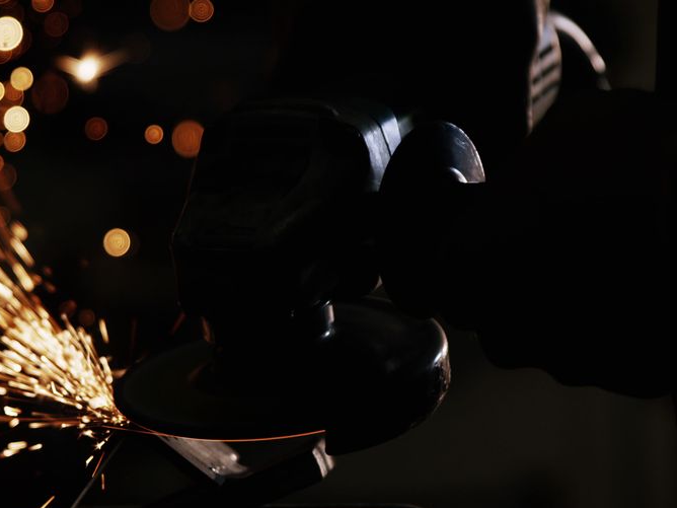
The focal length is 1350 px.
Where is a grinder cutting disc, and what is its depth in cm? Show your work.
Position in the image: (299, 381)
Opposite edges: (119, 404), (447, 365)
Span in the image = √((447 - 119)² + (404 - 365)²) = 330 px
Physical span ≈ 13.0 cm
Depth = focal length × physical span / span in the image = 1350 × 13.0 / 330 = 53.2 cm
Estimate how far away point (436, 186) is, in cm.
49.7
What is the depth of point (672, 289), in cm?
44.1
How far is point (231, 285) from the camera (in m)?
0.497
